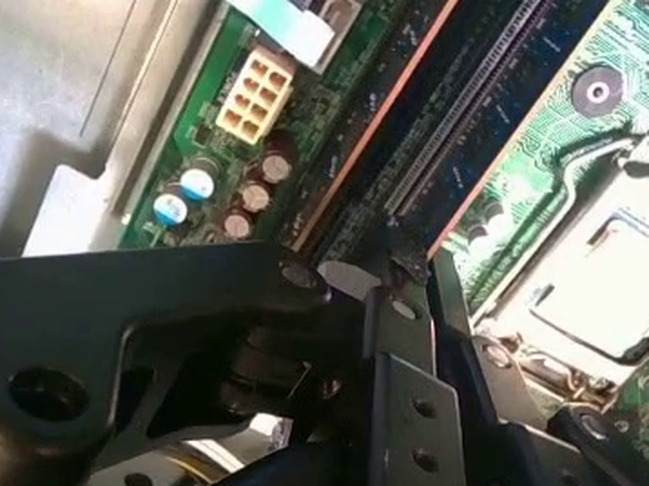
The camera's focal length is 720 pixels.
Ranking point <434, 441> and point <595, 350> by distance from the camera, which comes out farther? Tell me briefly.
point <595, 350>
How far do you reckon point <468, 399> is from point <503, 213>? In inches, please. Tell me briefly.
About 3.1 inches, straight-line.
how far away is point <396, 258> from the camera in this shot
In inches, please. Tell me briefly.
5.6 inches or so.
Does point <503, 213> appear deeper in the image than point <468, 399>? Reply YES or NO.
YES
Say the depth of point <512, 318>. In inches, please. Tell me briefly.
7.5 inches from the camera.
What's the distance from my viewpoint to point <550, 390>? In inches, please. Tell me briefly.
8.0 inches from the camera.
